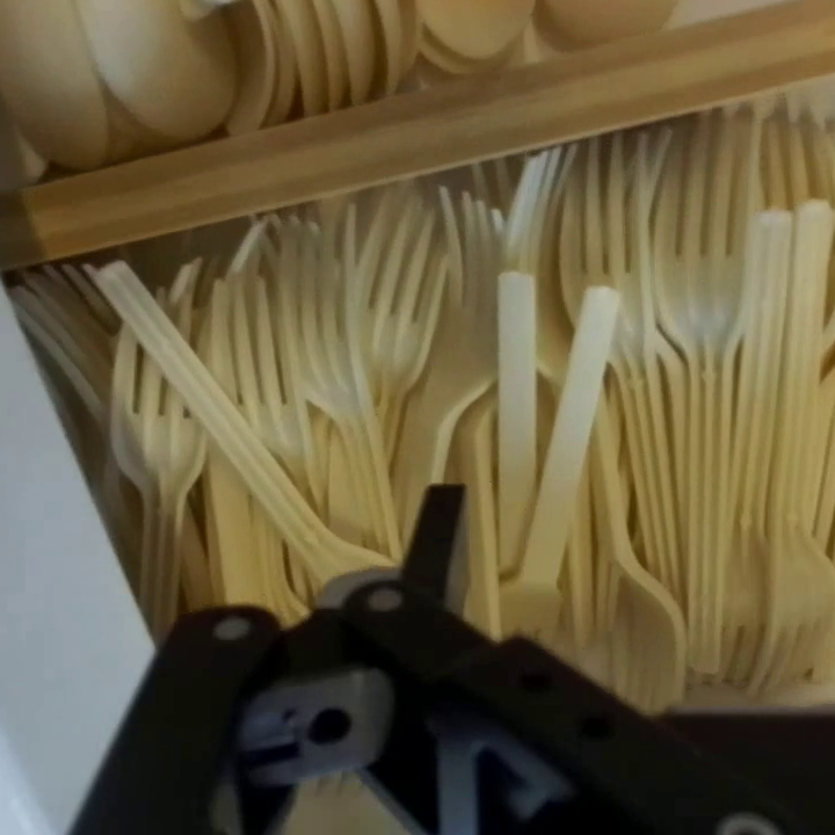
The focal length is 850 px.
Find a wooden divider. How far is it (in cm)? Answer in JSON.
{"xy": [527, 104], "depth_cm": 17.0}
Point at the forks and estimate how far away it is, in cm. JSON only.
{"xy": [706, 348], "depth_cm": 22.1}
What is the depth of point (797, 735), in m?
0.092
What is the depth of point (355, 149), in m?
0.176
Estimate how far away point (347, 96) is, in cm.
20.3
